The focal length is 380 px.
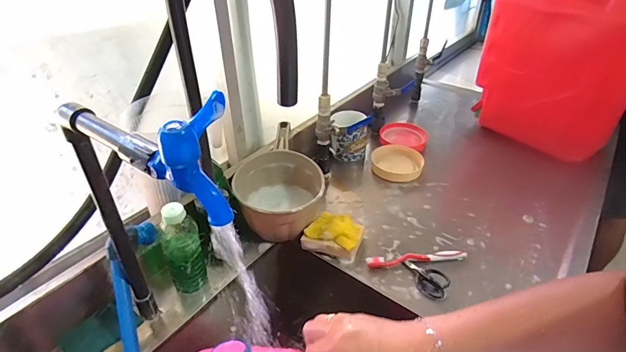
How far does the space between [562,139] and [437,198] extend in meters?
0.387

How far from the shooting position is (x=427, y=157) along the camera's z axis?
1.015m

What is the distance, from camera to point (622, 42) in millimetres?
816

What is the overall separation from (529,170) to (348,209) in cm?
50.8

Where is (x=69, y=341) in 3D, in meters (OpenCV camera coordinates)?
(-0.345, 0.234, 0.536)

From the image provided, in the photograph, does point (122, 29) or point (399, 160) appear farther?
point (399, 160)

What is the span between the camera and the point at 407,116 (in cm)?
118.7

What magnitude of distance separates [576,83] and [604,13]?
166 millimetres

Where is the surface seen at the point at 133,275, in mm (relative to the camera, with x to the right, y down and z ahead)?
(-259, 144, 547)

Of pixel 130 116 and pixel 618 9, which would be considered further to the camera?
pixel 618 9

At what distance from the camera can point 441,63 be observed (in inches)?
61.13

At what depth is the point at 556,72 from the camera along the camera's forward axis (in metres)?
0.887

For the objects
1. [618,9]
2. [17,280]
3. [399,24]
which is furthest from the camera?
[399,24]

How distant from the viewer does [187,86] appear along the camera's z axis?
0.493 metres

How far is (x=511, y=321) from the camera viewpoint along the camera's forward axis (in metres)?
0.366

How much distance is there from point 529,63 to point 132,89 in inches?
34.37

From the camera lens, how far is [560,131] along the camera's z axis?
3.095ft

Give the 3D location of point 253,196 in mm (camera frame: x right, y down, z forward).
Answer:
(-123, 42, 779)

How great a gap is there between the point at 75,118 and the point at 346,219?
0.465 m

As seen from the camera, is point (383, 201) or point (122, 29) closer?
point (122, 29)

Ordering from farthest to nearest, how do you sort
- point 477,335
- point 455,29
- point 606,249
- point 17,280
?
point 455,29 > point 606,249 > point 17,280 > point 477,335

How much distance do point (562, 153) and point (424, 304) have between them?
61.8 cm

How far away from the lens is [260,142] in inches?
36.36
